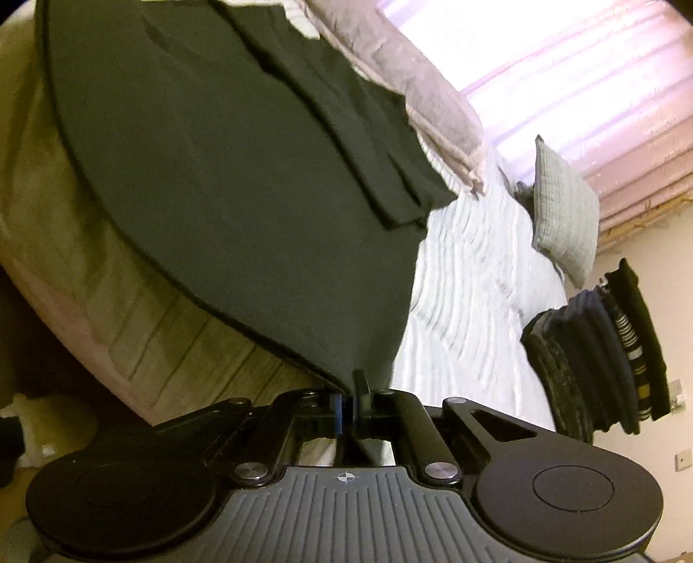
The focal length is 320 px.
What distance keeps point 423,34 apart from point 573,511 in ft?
6.74

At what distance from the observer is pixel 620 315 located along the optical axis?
0.52 m

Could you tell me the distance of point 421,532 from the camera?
4.1 cm

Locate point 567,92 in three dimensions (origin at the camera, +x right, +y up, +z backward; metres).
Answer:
(1.338, 1.242, -1.256)

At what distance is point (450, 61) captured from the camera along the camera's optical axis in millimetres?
1403

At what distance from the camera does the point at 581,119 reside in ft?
4.38

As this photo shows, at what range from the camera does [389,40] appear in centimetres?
51.4

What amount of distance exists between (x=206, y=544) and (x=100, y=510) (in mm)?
21

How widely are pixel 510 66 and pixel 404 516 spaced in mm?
2097

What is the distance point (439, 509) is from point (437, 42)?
2053mm

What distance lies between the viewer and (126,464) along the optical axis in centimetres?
5.0

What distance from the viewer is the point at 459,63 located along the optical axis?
1399 millimetres

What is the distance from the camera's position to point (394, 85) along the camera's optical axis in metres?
0.54

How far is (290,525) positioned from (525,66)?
6.974 ft

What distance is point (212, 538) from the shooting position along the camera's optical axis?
0.04m

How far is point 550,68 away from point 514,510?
2150mm

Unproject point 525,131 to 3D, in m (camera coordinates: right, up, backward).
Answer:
(1.139, 1.058, -1.558)

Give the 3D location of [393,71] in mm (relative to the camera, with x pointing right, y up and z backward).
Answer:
(109, 466, -529)
